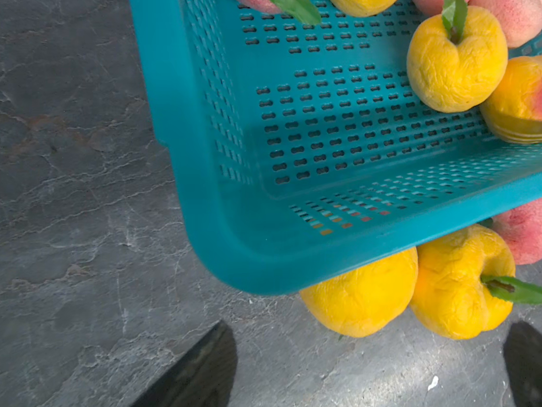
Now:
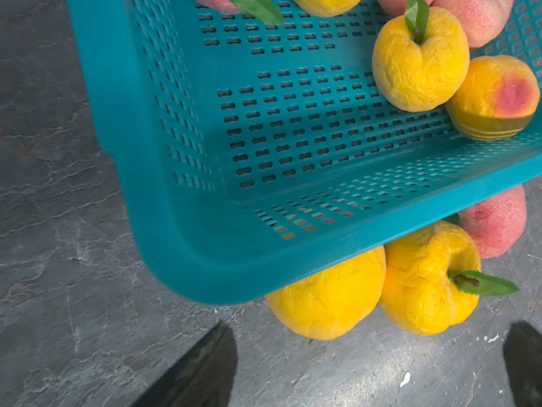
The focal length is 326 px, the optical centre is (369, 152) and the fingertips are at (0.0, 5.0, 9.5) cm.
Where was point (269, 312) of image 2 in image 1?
[301, 306]
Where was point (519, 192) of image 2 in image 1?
out of view
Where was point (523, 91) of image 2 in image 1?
out of view
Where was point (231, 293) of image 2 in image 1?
[270, 284]
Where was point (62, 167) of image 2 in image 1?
[115, 158]
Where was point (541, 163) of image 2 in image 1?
out of view
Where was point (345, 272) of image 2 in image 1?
[379, 270]
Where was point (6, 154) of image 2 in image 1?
[67, 144]
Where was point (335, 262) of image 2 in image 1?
[371, 260]
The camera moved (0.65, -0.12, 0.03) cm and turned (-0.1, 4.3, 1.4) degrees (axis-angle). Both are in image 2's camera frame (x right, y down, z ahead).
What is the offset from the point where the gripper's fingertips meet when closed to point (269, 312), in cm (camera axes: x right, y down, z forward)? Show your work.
Same point in image 1: (301, 306)
Lens distortion: small
Without the rotation = (301, 306) rotated by (0.1, -4.3, -1.4) degrees = (279, 310)
Parallax in x = 279 − 269 = 10 px
Pixels from centre = 279 − 369 = -90 px
Depth = (focal length × move right − pixels from centre × move ahead) / parallax = (326 × 0.65 − (-90) × 0.03) / 10 = (211.9 − (-2.7)) / 10 = 214.6 / 10 = 21.5 cm
Right of the camera ≈ -6.6 cm
Down from the camera ≈ 9.9 cm
Offset = (right, down, depth) − fingertips = (-6.6, 9.9, 21.5) − (0.0, 5.0, 9.5) = (-6.6, 4.9, 12.0) cm
Would closing now pinch that exact spot? no
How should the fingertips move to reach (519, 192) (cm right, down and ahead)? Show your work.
Same point in image 1: out of view, so can't triangulate
Depth ≈ 25.2 cm
Right of the camera ≈ 11.6 cm
Down from the camera ≈ 2.9 cm
Offset = (right, down, depth) − fingertips = (11.6, 2.9, 25.2) − (0.0, 5.0, 9.5) = (11.6, -2.1, 15.7) cm
Would closing now pinch that exact spot? no
